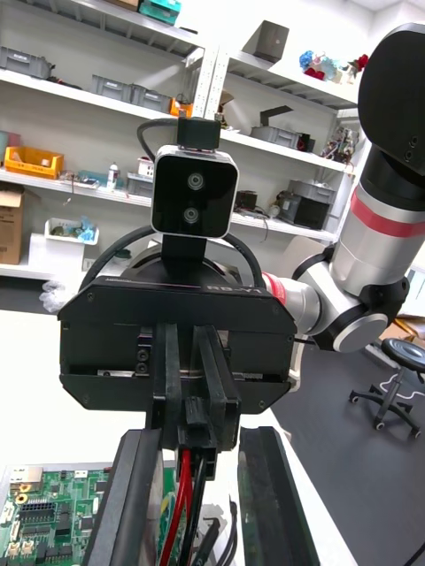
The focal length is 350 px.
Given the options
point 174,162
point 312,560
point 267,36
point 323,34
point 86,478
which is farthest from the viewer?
point 323,34

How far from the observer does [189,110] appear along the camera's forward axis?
2305 mm

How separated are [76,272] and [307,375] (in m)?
1.828

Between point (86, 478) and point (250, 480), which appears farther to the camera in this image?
point (86, 478)

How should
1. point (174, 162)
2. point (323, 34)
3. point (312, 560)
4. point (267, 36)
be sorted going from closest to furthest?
point (312, 560) < point (174, 162) < point (267, 36) < point (323, 34)

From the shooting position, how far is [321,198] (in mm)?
2913

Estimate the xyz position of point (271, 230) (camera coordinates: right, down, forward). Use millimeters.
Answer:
(519, -433, 2921)

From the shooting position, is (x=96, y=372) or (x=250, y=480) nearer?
(x=250, y=480)

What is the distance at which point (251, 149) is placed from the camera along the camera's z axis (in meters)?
2.929

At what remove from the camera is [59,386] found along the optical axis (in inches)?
26.64

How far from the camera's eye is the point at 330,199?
115.41 inches

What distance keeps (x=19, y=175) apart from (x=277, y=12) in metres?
2.162

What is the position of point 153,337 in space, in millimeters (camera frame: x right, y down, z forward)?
(-27, 27, 168)

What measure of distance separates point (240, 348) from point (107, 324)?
0.226 ft

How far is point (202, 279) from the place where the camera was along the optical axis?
0.192 meters

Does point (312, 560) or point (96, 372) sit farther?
point (96, 372)

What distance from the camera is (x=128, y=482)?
0.283 feet

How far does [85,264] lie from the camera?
8.607 feet

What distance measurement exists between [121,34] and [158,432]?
2811 millimetres

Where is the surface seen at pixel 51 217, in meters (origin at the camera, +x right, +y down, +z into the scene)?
(-1.147, -0.472, 2.519)

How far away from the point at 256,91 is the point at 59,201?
5.693ft

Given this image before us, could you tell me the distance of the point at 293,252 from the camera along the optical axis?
5.764ft

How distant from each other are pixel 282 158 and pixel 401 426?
2231 mm
